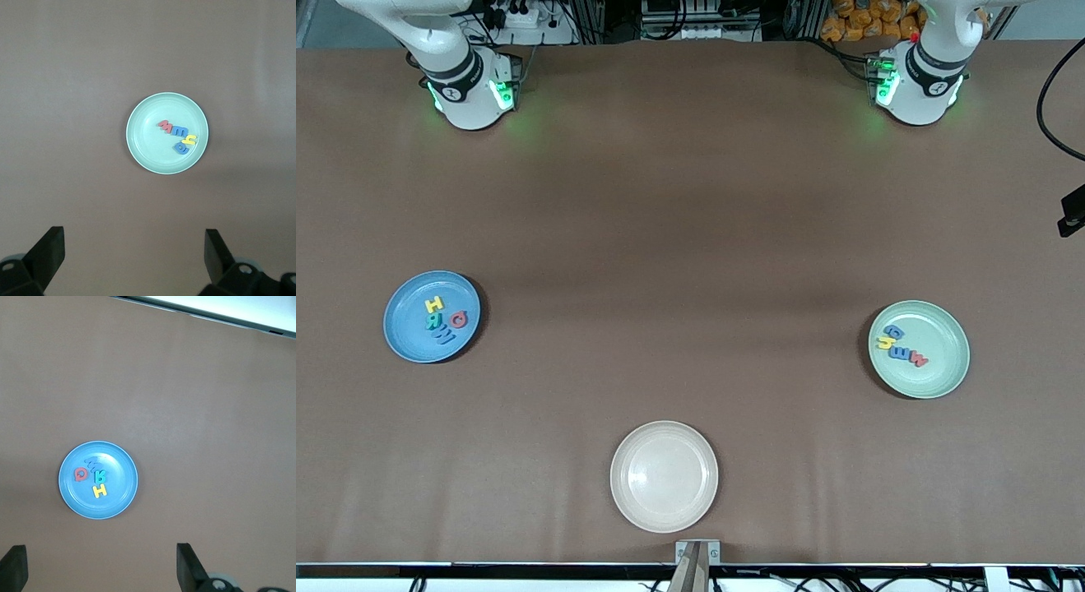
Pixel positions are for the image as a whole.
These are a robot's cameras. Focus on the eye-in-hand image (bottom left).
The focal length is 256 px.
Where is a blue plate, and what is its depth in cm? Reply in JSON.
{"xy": [121, 486], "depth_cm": 65.7}
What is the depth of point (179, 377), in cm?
65.8
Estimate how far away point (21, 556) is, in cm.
14.0
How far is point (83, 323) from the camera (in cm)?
64.1
